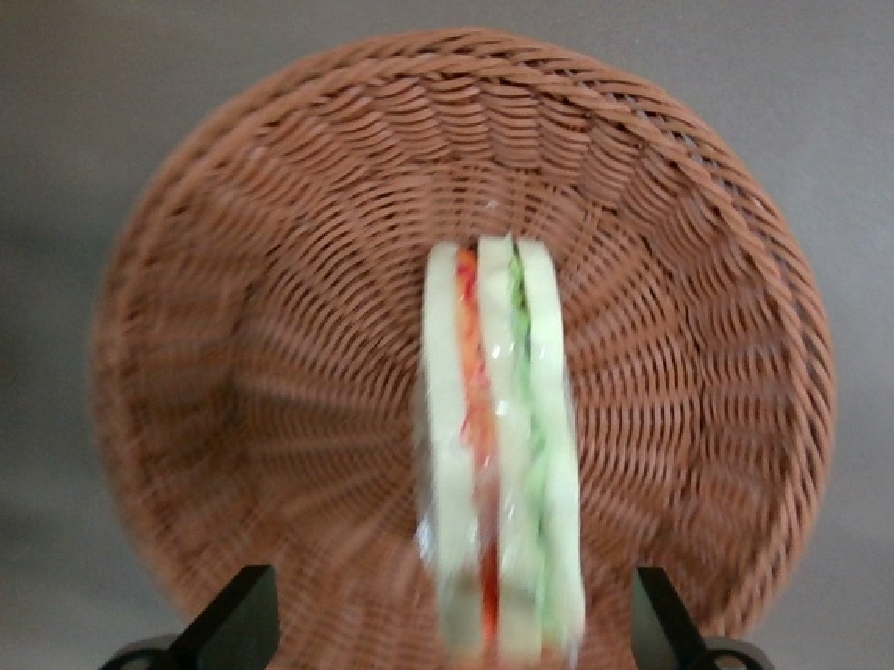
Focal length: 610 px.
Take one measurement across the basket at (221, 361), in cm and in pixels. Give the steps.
True size ≈ 29.1 cm
Opposite edges: (163, 581), (759, 187)
Size in pixels = √((759 - 163)² + (581 - 187)²) = 714 px
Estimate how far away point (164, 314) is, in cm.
25.3
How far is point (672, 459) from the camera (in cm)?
27.6
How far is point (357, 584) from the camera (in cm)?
30.3
